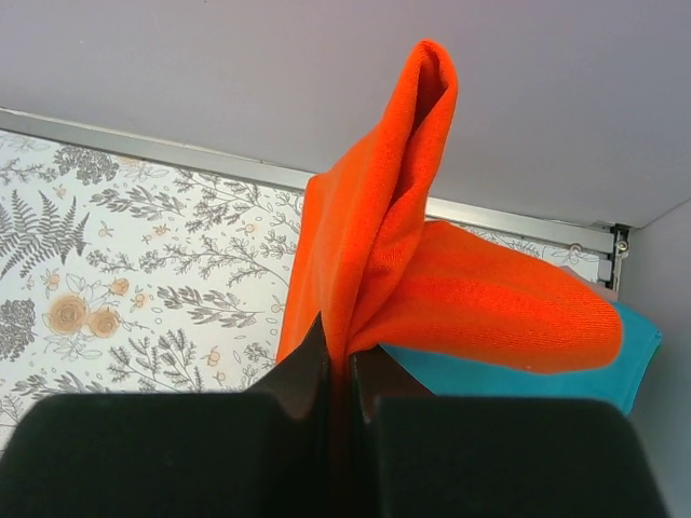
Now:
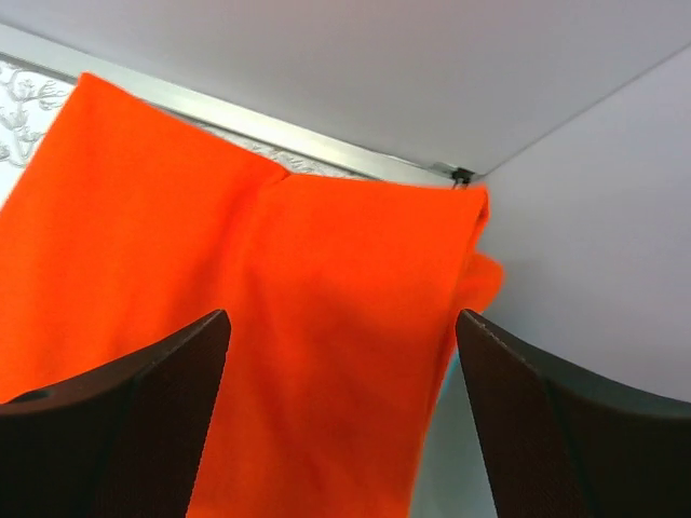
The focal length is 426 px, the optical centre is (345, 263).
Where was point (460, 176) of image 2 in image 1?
[617, 229]
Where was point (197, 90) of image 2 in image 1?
hidden
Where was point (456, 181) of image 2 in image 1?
[615, 235]
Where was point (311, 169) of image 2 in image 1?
[494, 239]
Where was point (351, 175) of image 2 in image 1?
[523, 240]
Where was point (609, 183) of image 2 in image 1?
out of view
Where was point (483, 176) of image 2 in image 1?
[640, 229]
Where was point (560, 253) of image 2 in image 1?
out of view
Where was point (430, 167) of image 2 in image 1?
[590, 226]
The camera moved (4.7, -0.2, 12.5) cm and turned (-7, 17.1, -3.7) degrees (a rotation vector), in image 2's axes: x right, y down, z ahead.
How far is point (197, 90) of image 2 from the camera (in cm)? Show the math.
Match in image 1: hidden, so can't triangulate
Depth by eye ≈ 31.3 cm
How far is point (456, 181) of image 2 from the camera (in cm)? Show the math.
Match in image 1: (615, 235)
Lens distortion: small
With the camera's turn undone = (615, 235) rotated by (7, -17.1, 3.7) degrees = (466, 200)
Parallax in y = 200 - 181 = 19 px
Pixels from centre = 200 - 263 = -63 px
Depth = (focal length · move down - pixels from centre · move ahead) / parallax = (426 · (-0.2) - (-63) · 12.5) / 19 = (-85.2 - (-787.5)) / 19 = 702.3 / 19 = 37.0 cm
